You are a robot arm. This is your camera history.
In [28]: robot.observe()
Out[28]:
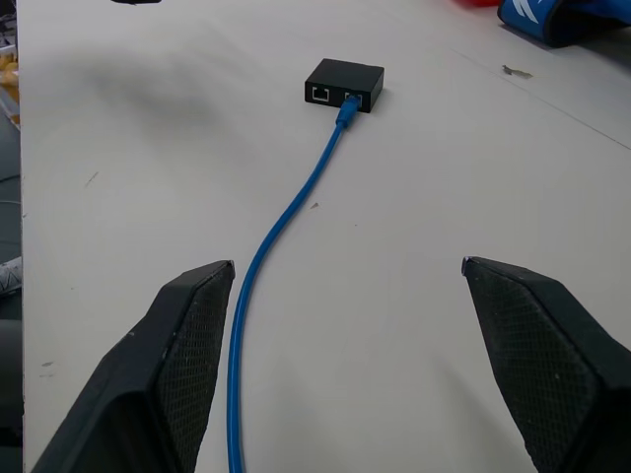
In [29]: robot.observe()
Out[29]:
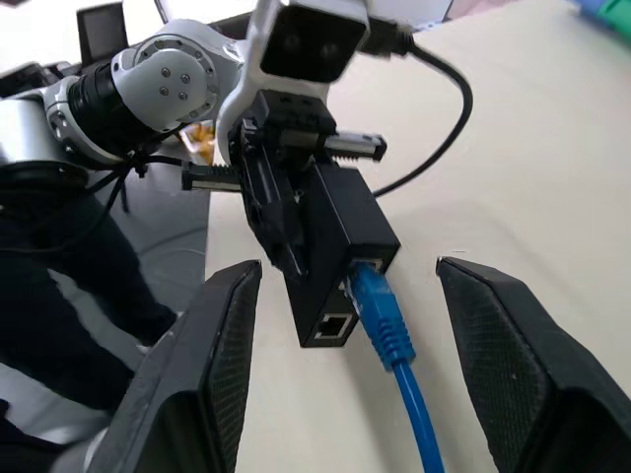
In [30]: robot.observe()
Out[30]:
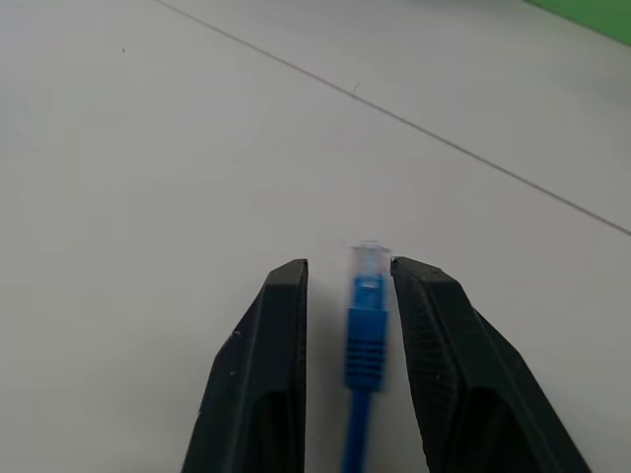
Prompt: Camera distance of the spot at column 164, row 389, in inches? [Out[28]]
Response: 2.3

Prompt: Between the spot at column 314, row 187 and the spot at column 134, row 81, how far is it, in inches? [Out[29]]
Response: 6.5

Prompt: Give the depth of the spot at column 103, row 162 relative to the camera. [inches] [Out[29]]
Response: 10.9

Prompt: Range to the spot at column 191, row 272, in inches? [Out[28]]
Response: 3.5

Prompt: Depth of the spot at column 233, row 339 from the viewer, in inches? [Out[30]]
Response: 2.7

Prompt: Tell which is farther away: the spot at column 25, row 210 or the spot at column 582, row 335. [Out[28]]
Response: spot at column 25, row 210

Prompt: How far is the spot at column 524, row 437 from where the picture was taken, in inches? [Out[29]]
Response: 2.5

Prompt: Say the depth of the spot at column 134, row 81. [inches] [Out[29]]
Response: 9.2

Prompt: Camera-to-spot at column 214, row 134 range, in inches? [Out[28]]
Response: 11.2

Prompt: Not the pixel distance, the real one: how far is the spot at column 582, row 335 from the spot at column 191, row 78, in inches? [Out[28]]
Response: 13.9

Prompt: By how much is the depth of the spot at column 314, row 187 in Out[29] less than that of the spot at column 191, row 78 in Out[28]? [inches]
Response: 8.1

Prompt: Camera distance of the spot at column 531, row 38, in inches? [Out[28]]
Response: 15.7

